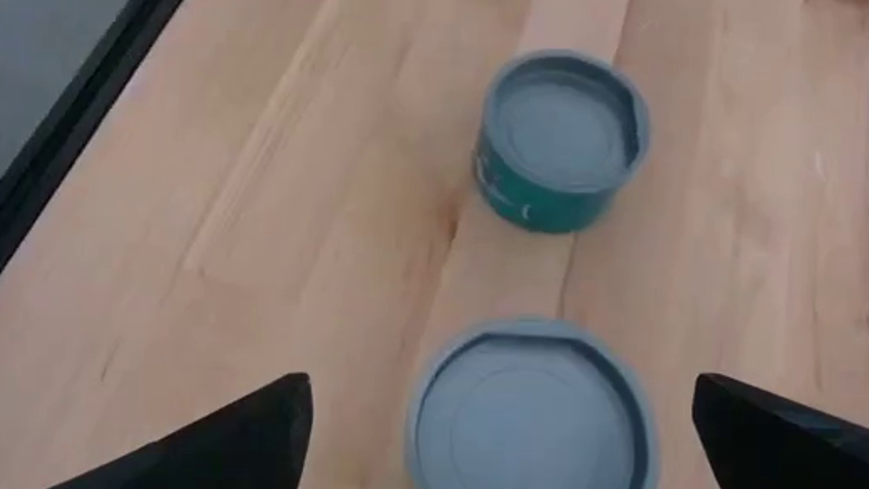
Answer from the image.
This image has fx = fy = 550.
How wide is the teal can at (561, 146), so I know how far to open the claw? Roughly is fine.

6 cm

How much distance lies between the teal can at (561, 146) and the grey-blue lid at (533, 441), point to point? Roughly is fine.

12 cm

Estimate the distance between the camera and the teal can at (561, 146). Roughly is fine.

20 cm

